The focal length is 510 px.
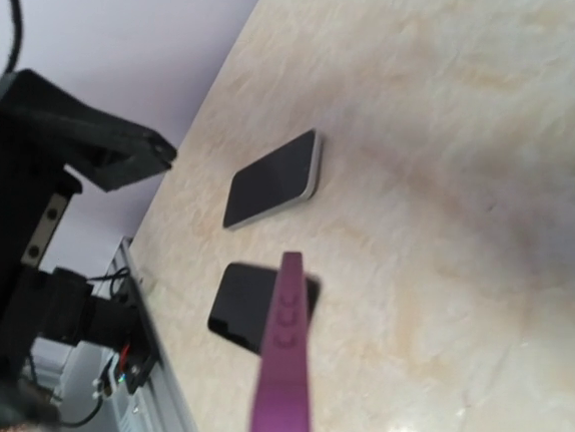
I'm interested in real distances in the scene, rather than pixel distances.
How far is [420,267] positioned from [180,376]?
1.011ft

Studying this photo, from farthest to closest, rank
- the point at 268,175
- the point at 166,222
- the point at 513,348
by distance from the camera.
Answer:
the point at 166,222, the point at 268,175, the point at 513,348

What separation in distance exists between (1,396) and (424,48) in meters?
0.373

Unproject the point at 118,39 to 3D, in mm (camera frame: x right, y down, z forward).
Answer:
(-251, -263, 716)

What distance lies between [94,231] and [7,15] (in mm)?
361

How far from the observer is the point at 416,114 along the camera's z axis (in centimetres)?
37.4

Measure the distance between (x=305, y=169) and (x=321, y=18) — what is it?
8.32 inches

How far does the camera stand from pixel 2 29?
2.085 ft

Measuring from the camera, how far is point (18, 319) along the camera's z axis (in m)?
0.199

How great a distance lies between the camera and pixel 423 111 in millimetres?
368

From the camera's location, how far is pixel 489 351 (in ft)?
0.855

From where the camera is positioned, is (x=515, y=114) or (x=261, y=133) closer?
(x=515, y=114)

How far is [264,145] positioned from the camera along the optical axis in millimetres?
549

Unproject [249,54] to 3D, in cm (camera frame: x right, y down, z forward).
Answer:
(-5.1, -22.1, 68.2)

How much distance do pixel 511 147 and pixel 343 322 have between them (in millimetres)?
164

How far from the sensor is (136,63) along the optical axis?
741 mm

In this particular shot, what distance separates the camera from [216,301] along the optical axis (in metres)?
0.496

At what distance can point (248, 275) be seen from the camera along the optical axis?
0.466 metres

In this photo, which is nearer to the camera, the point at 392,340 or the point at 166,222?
the point at 392,340

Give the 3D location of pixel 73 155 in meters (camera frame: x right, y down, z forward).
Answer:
(-0.094, -0.027, 0.215)

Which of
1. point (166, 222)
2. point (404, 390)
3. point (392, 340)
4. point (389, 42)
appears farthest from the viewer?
point (166, 222)

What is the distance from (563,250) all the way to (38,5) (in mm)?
710
